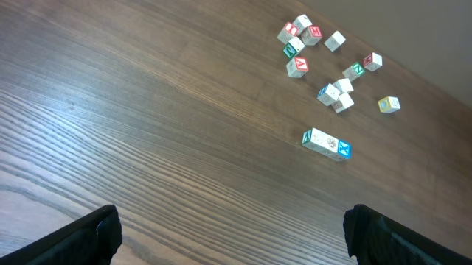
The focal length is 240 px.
Could you estimate how far the baseball cube located at (297,65) is from the fingertips of the gripper? Tell me briefly.
0.443 m in a straight line.
